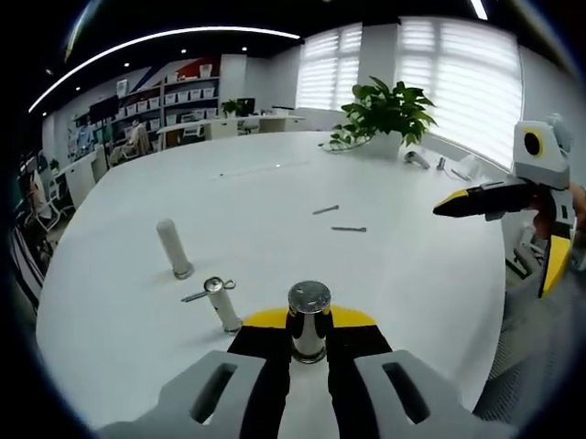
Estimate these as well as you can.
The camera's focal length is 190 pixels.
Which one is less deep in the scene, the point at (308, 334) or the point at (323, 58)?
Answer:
point at (308, 334)
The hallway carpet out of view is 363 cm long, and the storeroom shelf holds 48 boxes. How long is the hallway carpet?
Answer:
363 cm
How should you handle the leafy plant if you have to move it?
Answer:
Hold it by its pot, not the leaves.
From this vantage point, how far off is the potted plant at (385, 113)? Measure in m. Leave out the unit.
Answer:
0.631
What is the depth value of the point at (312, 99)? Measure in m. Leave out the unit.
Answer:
3.224
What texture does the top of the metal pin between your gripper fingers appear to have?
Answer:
Speckled and grainy
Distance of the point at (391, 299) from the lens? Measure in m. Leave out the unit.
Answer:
0.179
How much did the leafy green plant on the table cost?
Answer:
I can't tell from the photo.
